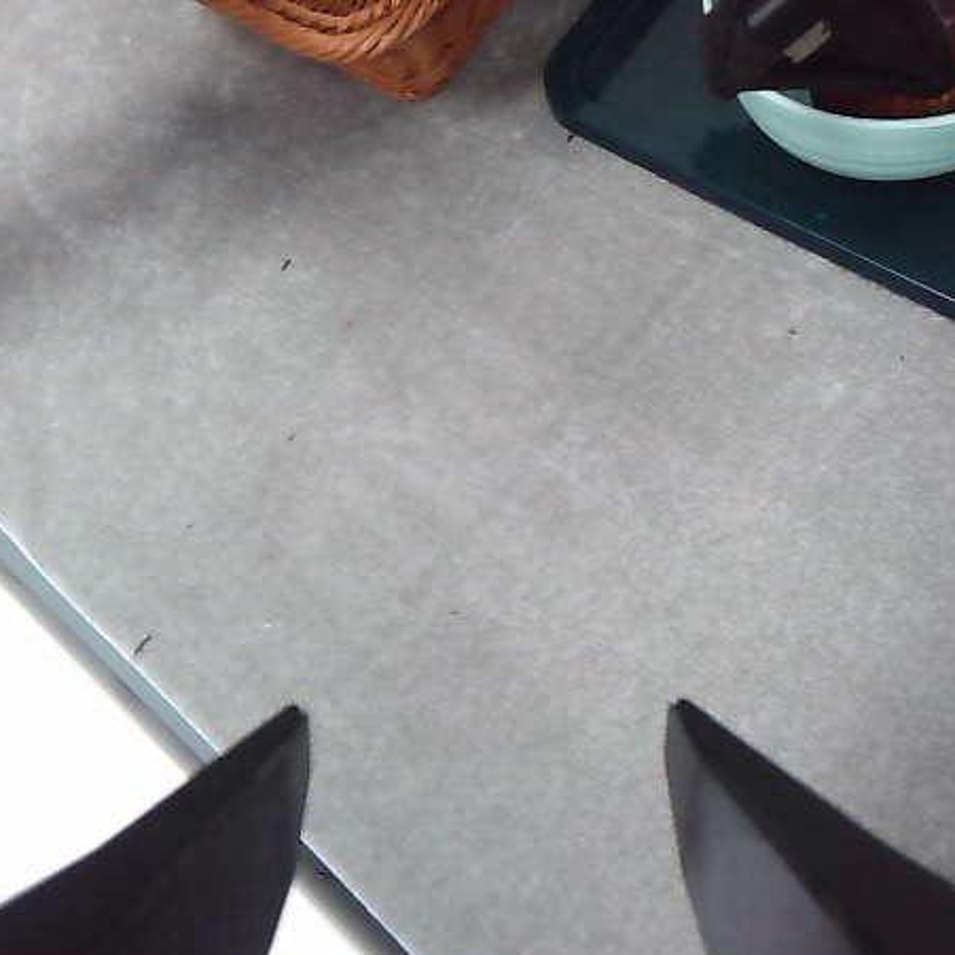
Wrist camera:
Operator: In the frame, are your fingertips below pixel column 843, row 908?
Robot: No
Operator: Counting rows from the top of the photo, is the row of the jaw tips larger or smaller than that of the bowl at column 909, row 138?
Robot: Larger
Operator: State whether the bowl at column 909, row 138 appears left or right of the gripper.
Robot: Right
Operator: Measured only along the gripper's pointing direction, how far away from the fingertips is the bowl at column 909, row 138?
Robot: 18.0 centimetres
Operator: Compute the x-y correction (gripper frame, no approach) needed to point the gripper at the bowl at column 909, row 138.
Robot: Right by 11.8 centimetres, then up by 7.1 centimetres
